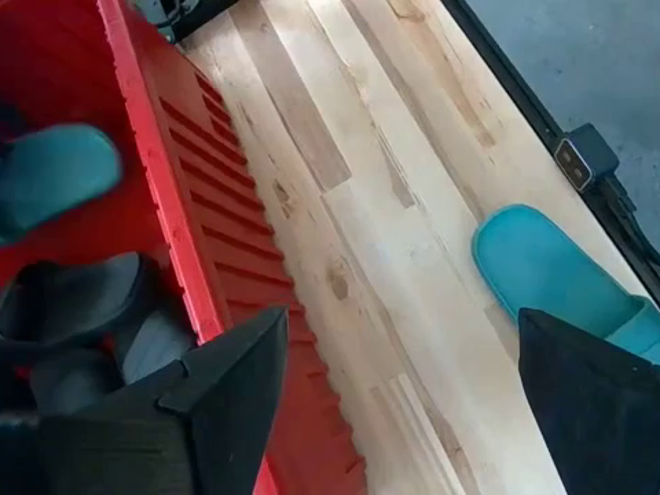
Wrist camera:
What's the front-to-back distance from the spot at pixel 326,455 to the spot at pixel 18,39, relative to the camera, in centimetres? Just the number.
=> 9.5
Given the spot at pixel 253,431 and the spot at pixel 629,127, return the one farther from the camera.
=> spot at pixel 629,127
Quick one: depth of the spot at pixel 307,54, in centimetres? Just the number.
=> 54.2
